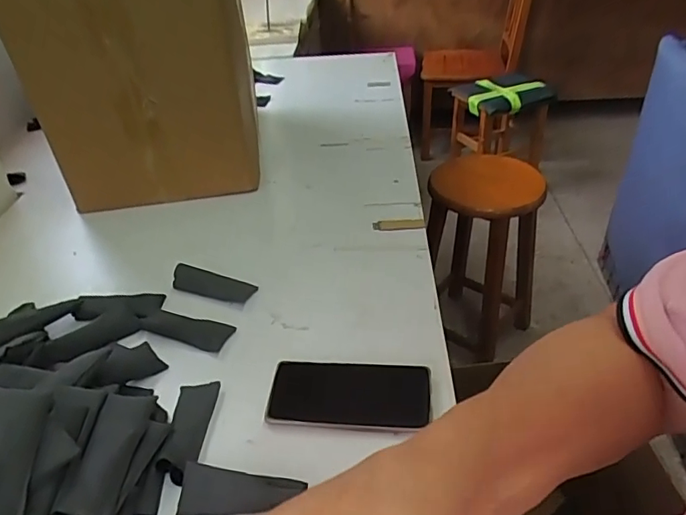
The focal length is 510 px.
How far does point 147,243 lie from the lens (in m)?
0.848

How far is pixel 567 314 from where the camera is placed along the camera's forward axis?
5.683 feet

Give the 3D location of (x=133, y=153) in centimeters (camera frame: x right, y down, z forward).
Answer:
(-31.7, -15.8, 76.8)

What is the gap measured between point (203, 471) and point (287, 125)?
2.400 feet

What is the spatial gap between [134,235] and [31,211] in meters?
0.236

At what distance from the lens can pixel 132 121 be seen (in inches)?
28.68

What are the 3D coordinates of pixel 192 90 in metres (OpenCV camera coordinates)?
(-0.229, -0.254, 0.771)

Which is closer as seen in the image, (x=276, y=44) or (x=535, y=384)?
(x=535, y=384)

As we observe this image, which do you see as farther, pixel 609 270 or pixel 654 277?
pixel 609 270

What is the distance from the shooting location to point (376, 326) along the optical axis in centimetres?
58.9

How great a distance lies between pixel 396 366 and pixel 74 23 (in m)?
0.575

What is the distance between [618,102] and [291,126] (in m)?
1.973

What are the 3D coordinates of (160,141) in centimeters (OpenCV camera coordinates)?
(-28.0, -17.8, 77.7)

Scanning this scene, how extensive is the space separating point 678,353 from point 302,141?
80.5cm

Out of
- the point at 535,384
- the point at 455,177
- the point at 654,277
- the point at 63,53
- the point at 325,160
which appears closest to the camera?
the point at 535,384

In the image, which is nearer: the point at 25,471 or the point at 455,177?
the point at 25,471

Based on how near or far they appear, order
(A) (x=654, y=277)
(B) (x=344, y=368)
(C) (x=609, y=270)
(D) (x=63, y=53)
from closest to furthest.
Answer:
1. (A) (x=654, y=277)
2. (B) (x=344, y=368)
3. (D) (x=63, y=53)
4. (C) (x=609, y=270)

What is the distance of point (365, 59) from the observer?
4.272 ft

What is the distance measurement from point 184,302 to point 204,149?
0.300 meters

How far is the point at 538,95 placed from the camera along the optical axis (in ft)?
6.262

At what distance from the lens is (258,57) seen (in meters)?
1.346

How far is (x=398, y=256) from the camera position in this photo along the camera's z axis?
2.315 ft

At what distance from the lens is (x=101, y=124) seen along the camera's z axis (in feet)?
2.370
